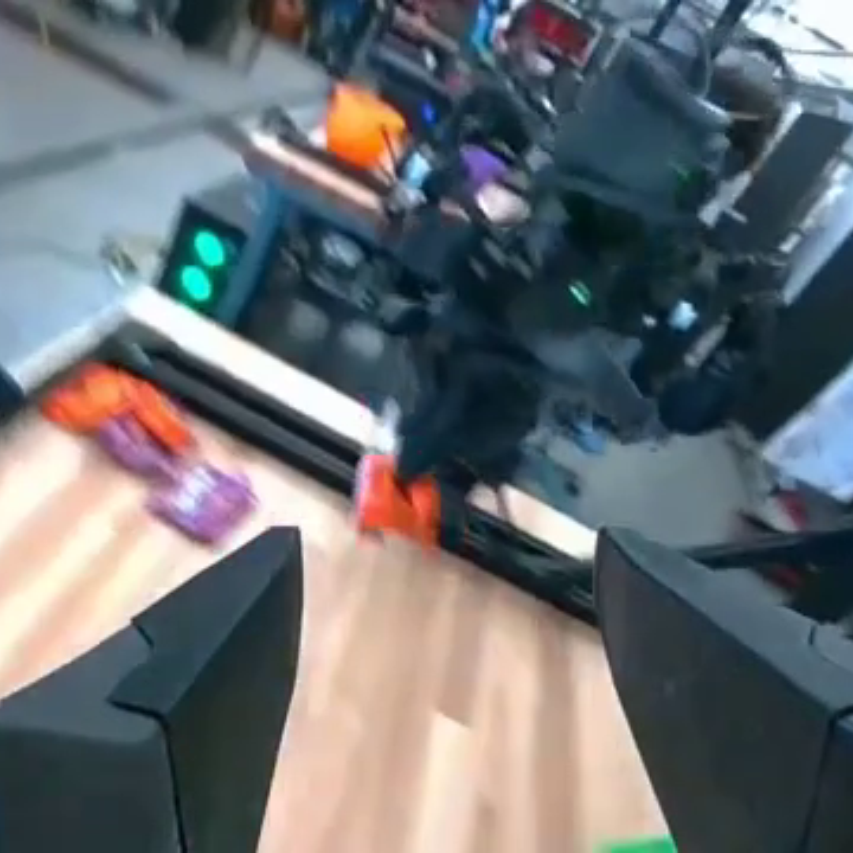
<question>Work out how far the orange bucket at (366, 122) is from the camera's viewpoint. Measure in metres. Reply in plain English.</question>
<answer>The distance between the lens and the orange bucket at (366, 122) is 1.870 metres.</answer>
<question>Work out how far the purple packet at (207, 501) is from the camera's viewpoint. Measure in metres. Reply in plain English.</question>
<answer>The distance between the lens and the purple packet at (207, 501) is 0.658 metres.</answer>
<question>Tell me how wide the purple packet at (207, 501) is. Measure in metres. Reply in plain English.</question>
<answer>The span of the purple packet at (207, 501) from edge to edge is 0.069 metres.</answer>
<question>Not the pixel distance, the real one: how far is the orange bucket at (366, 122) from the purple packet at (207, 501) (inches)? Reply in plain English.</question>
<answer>A straight line from the orange bucket at (366, 122) to the purple packet at (207, 501) would be 57.7 inches long.</answer>
